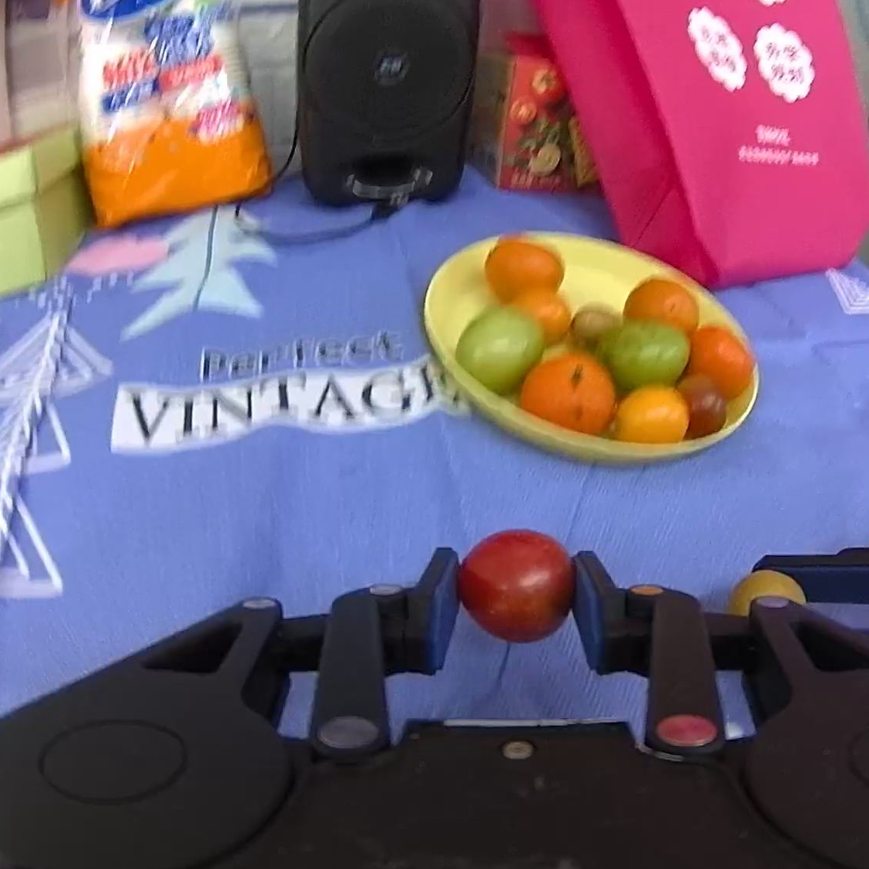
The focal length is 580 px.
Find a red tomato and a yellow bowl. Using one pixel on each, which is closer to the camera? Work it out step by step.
Red tomato: pixel (516, 585), depth ~ 13.6 cm
Yellow bowl: pixel (451, 345), depth ~ 27.4 cm
Depths: 13.6 < 27.4
Closer: red tomato
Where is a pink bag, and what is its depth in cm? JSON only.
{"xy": [717, 83], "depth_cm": 35.3}
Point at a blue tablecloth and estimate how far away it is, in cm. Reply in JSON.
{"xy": [260, 532], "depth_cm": 19.4}
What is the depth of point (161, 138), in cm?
31.6
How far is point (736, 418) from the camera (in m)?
0.266
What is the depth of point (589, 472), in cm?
24.4
